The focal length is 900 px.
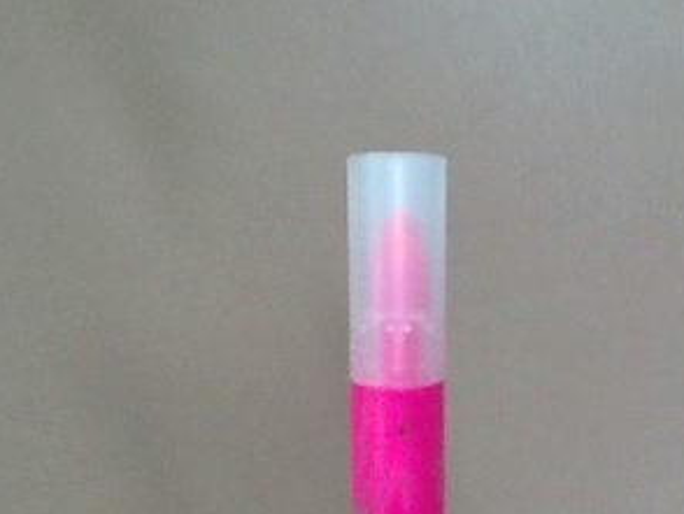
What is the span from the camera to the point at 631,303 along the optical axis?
35.6 cm

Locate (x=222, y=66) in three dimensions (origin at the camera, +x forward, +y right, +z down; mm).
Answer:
(370, -45, -73)

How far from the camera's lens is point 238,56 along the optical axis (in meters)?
0.369

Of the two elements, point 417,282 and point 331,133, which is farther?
point 331,133

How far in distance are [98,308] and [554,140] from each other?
196 millimetres

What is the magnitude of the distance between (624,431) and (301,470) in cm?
13.7

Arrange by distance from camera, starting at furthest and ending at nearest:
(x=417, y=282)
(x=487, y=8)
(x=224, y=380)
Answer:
(x=224, y=380) > (x=487, y=8) > (x=417, y=282)

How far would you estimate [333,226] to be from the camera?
0.369 m

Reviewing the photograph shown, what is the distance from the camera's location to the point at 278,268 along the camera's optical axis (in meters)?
0.373

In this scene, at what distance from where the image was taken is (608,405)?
1.179 feet

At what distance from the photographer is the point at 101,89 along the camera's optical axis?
37.6 cm

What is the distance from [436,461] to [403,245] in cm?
3.5

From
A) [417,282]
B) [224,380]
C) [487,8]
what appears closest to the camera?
[417,282]

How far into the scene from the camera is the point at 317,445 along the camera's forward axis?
37.6cm

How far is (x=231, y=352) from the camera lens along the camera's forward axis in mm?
378

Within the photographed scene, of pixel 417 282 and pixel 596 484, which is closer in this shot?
pixel 417 282

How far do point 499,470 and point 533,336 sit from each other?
59 mm

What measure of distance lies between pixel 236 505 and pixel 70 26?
20.2cm

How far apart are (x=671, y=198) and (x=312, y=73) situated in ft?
0.490

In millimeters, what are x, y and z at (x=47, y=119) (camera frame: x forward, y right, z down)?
(380, -114, -52)

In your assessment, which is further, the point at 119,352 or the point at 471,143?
the point at 119,352

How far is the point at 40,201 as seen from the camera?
15.06 inches

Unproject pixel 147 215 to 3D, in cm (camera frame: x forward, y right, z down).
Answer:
(37.8, -7.6, -1.6)
